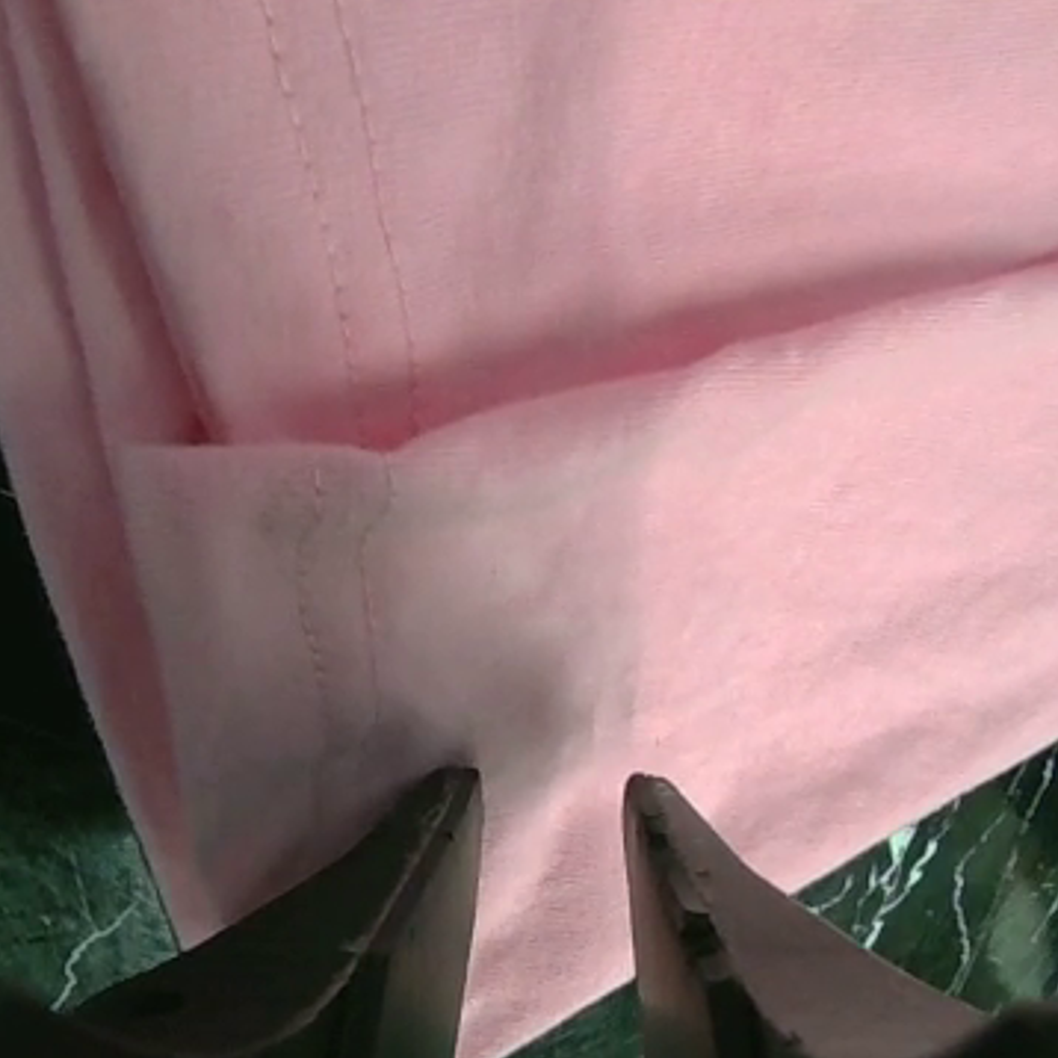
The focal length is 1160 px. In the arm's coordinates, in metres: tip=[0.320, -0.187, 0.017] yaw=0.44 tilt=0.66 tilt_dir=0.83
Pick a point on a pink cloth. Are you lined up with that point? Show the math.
Pink cloth: pixel (758, 367)
Spot straight below the gripper: (535, 797)
Offset right in the image ≈ 0.029 m
Offset up in the image ≈ 0.053 m
Image right, in the arm's axes = (cos(yaw), sin(yaw)) = (cos(0.44), sin(0.44)) = (0.905, 0.426)
Image up, in the arm's axes = (-sin(yaw), cos(yaw)) = (-0.426, 0.905)
Move = offset right * image right + offset up * image up = 0.029 * (0.905, 0.426) + 0.053 * (-0.426, 0.905) = (0.004, 0.060) m
Goal = tip + move = (0.320, -0.187) + (0.004, 0.060) = (0.324, -0.127) m
Length of the move = sqrt(0.004^2 + 0.060^2) = 0.060 m
Lined up (within 0.02 m)? 0.060 >= 0.02, so no
